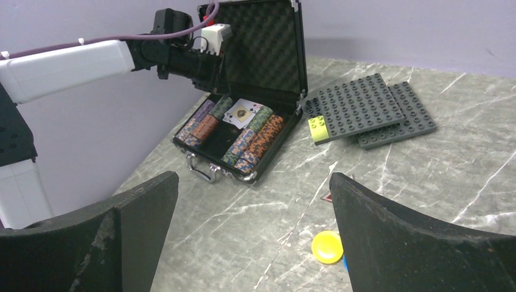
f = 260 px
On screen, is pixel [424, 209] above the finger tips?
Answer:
no
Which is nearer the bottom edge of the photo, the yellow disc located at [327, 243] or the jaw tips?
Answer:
the yellow disc located at [327, 243]
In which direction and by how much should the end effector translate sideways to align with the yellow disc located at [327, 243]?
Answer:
10.6 centimetres to the right
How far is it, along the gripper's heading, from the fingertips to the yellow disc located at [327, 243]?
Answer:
6.6 centimetres
